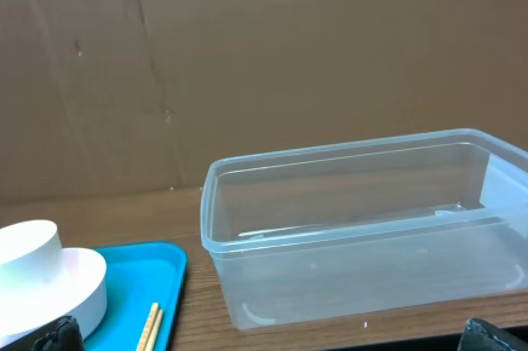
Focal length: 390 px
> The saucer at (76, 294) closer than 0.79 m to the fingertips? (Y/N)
Y
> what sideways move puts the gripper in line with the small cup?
left: 0.211 m
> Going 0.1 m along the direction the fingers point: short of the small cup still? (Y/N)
Y
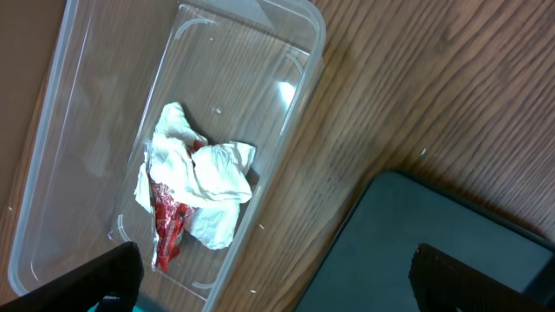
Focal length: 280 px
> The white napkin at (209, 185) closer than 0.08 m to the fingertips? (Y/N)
N
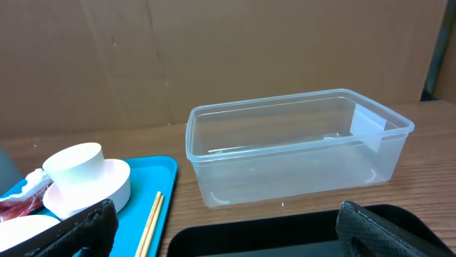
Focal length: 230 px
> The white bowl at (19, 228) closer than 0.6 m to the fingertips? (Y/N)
Y
